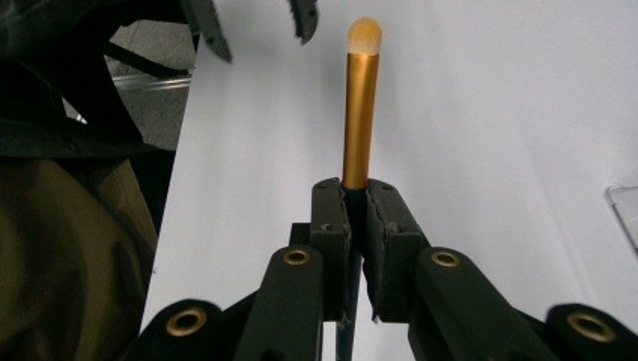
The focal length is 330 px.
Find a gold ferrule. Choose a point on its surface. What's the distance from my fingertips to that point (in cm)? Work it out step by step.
Where the fingertips would meet: at (344, 205), depth ~ 11.2 cm
Gold ferrule: at (361, 62), depth ~ 8.0 cm
Ahead = object depth - fingertip depth = 8.0 - 11.2 = -3.2 cm
Right of the fingertips ~ 0.2 cm
Down from the fingertips ~ -3.8 cm
Distance = sqrt(ahead**2 + right**2 + down**2) = sqrt((-3.2)**2 + 0.2**2 + (-3.8)**2) = 5.0 cm
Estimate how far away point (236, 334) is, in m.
0.063
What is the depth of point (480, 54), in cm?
28.4
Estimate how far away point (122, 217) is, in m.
0.338
